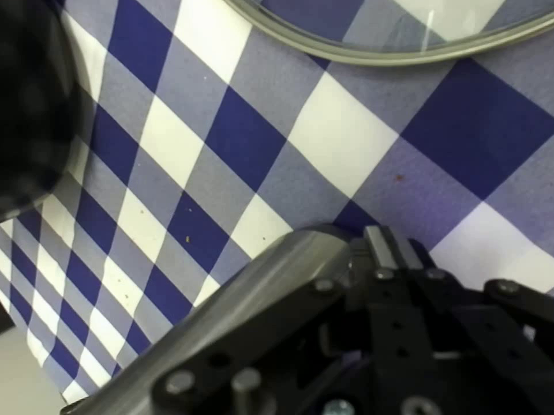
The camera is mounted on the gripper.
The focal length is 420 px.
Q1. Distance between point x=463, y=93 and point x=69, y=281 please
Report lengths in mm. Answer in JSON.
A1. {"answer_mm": 410}

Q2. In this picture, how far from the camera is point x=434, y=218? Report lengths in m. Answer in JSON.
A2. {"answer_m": 0.191}

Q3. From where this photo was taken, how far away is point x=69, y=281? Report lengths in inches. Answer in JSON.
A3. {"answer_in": 17.3}

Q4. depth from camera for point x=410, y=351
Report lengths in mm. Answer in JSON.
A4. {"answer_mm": 87}

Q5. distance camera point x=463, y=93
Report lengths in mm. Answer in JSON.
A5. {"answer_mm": 166}

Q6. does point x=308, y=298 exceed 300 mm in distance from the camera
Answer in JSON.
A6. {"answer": false}

